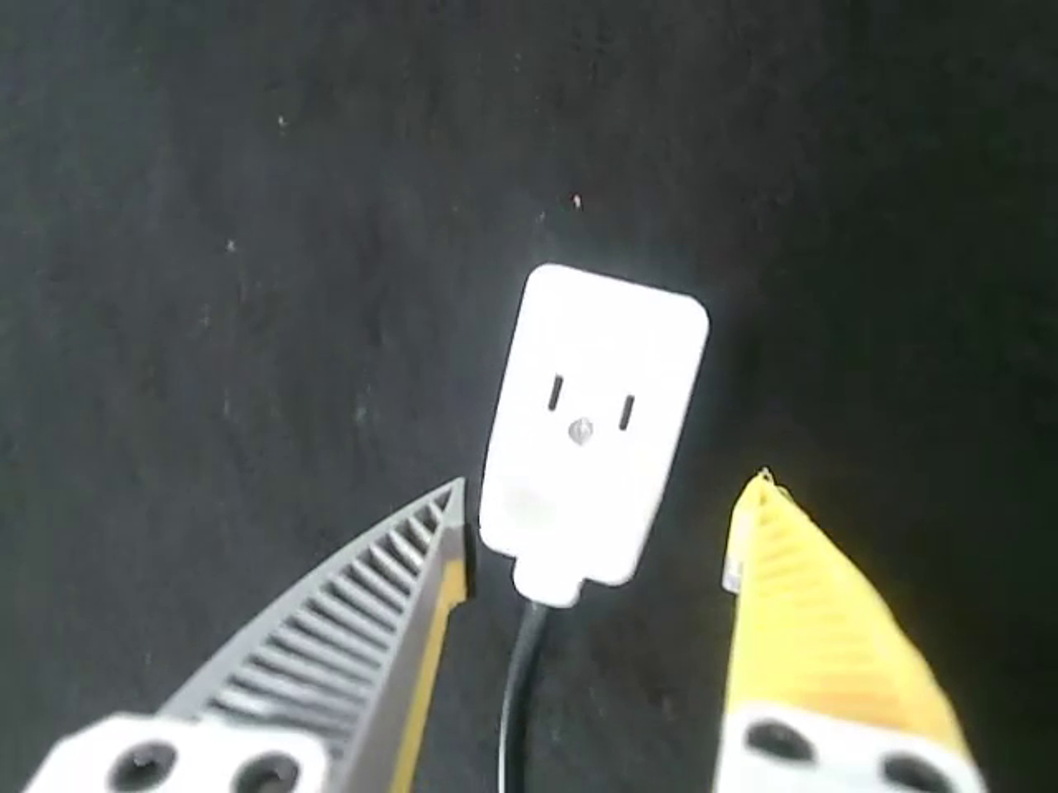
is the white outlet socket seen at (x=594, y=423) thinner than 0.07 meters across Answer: Yep.
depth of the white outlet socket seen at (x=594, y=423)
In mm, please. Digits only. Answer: 125
